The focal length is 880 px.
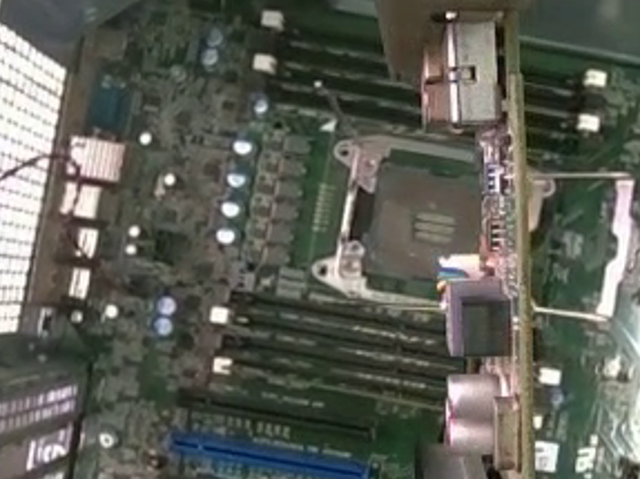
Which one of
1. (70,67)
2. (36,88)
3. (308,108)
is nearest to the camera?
(36,88)

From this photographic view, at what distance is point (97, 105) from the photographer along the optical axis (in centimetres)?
41.1

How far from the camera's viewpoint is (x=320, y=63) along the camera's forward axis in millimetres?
410

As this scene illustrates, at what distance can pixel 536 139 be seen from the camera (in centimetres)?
39.9

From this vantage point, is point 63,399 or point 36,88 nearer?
point 36,88

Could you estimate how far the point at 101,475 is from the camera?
0.410 meters

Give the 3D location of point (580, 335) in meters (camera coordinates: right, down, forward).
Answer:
(0.120, 0.044, 0.391)

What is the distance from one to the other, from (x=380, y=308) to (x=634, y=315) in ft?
0.384

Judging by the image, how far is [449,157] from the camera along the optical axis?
15.84 inches

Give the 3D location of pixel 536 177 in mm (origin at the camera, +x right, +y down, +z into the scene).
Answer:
(99, -28, 394)

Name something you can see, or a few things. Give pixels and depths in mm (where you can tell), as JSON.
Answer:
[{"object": "motherboard", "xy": [273, 402], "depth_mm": 402}, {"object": "card", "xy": [478, 324]}]

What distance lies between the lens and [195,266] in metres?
0.411

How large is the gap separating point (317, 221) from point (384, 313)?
0.052 m

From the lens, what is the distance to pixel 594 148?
396 mm

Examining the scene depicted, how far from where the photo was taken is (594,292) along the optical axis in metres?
0.392

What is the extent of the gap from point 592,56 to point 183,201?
0.654 feet

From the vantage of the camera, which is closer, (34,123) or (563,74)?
(34,123)

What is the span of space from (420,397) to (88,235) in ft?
0.540
